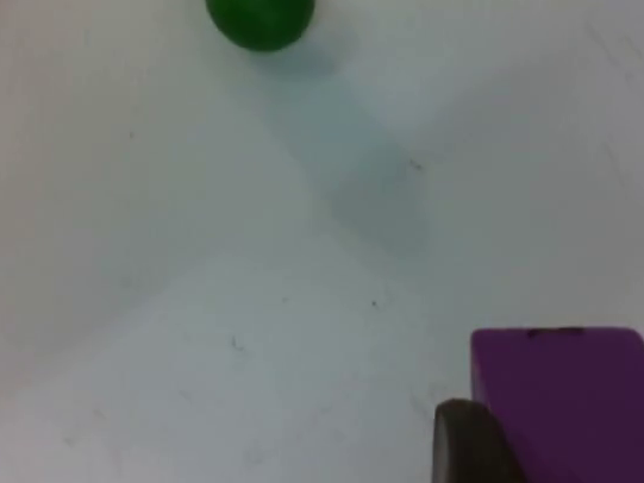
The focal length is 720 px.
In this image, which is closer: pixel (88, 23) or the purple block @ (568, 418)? the purple block @ (568, 418)
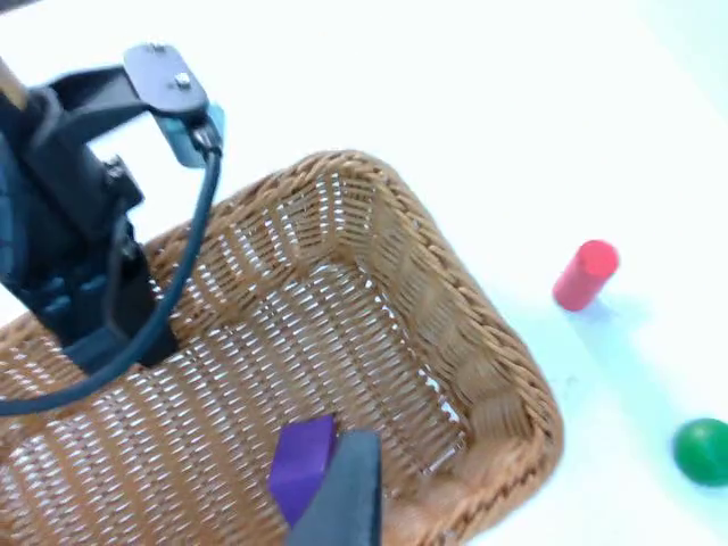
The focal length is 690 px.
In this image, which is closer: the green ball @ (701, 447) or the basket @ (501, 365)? the basket
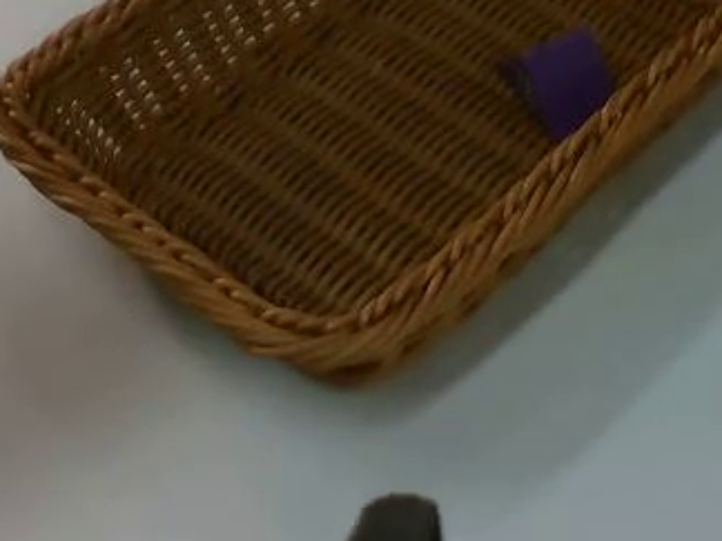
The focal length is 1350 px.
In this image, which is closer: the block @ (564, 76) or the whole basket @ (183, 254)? the whole basket
